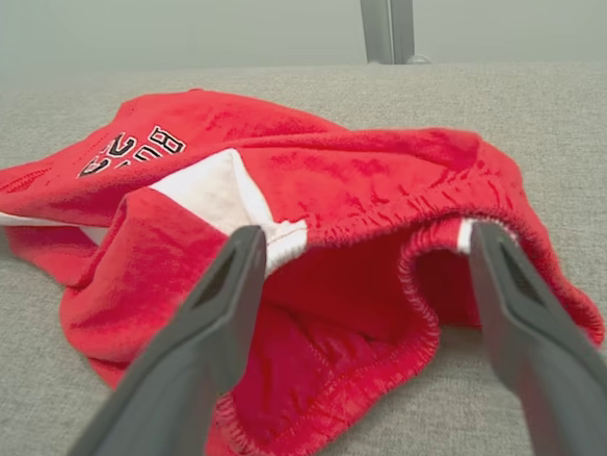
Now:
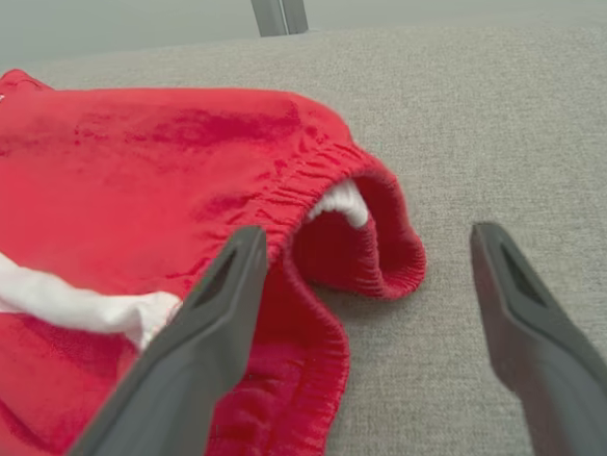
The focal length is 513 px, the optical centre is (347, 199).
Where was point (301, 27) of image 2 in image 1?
[409, 51]
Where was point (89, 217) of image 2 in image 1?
hidden
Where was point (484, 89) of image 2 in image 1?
out of view
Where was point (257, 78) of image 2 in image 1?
[398, 109]
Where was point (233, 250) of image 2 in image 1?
on the gripper
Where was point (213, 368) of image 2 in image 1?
on the gripper
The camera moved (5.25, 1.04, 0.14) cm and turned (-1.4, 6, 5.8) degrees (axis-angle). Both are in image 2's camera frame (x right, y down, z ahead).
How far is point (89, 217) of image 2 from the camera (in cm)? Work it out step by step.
Same point in image 1: hidden, so can't triangulate
Depth ≈ 19.3 cm
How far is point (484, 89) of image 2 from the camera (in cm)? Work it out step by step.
Same point in image 1: out of view, so can't triangulate
Depth ≈ 29.7 cm
